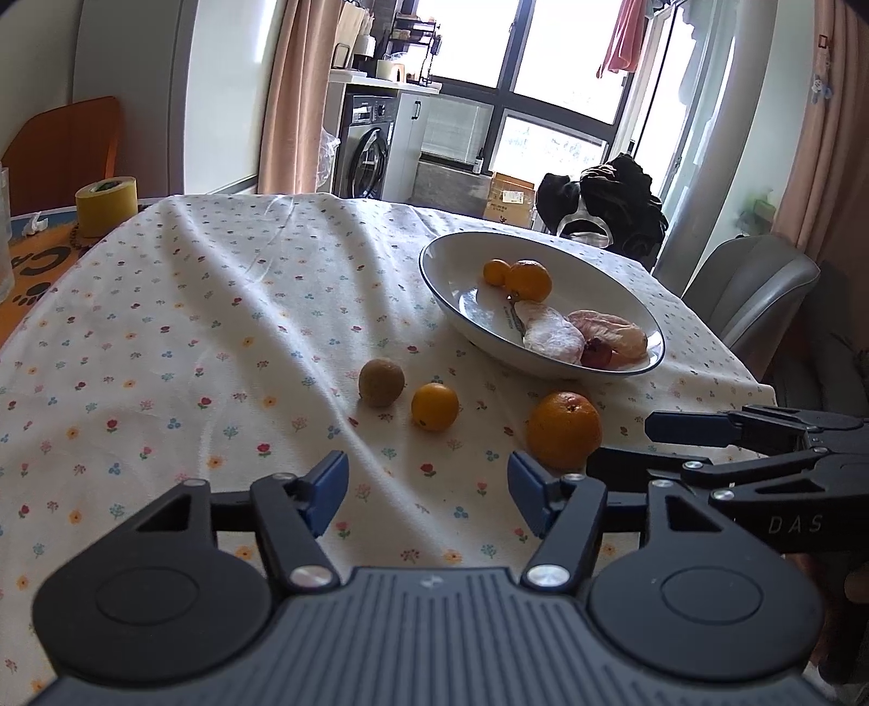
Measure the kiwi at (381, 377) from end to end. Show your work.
True span ≈ 2.6 cm
Edge pixels: (381, 358), (381, 407)
Span in pixels = 407 - 358 = 49 px
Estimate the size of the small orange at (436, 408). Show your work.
True span ≈ 2.5 cm
Edge pixels: (413, 396), (455, 418)
Span in pixels = √((455 - 413)² + (418 - 396)²) = 47 px
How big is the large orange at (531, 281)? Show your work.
True span ≈ 3.9 cm
Edge pixels: (509, 268), (549, 293)
Span in pixels = √((549 - 509)² + (293 - 268)²) = 47 px
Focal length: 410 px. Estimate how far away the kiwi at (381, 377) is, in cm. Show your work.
Depth = focal length × true span / span in pixels = 410 × 2.6 / 49 = 21.8 cm
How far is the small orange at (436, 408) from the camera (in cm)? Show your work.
Depth = focal length × true span / span in pixels = 410 × 2.5 / 47 = 21.8 cm
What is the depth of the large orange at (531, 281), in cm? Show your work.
Depth = focal length × true span / span in pixels = 410 × 3.9 / 47 = 34.0 cm
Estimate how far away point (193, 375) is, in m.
0.203
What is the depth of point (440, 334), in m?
0.290
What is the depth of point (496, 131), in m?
2.436
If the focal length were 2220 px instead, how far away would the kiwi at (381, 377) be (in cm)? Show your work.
Depth = focal length × true span / span in pixels = 2220 × 2.6 / 49 = 117.8 cm
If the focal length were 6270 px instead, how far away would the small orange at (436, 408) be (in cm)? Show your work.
Depth = focal length × true span / span in pixels = 6270 × 2.5 / 47 = 333.5 cm
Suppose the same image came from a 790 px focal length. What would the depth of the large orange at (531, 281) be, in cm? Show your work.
Depth = focal length × true span / span in pixels = 790 × 3.9 / 47 = 65.6 cm
